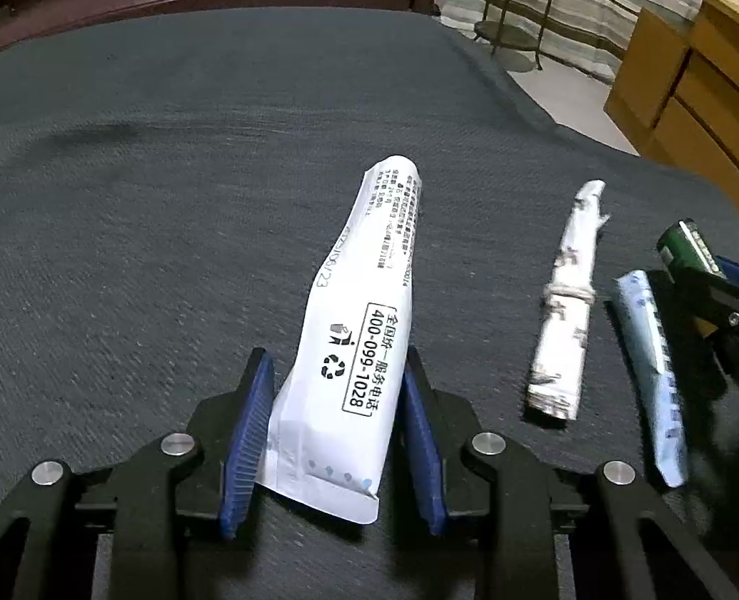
the spot at pixel (449,511) depth estimate	6.7 centimetres
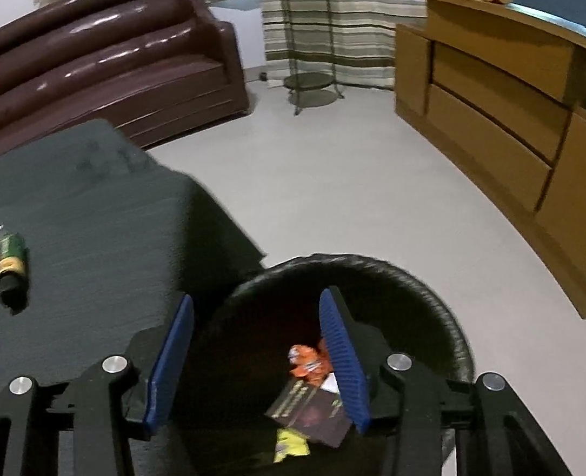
the spot at pixel (413,57) depth estimate	120.6 centimetres
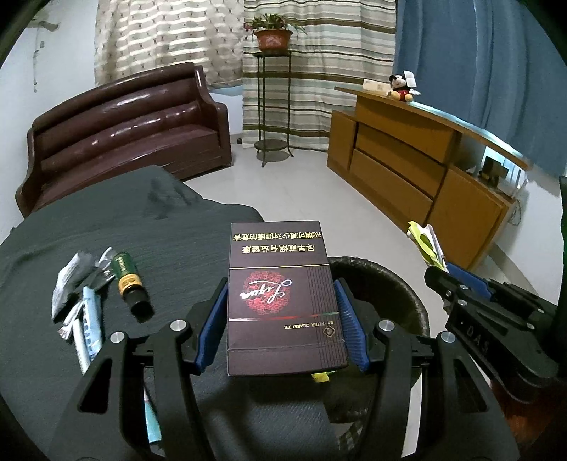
the spot at pixel (307,157) depth estimate	187.3 centimetres
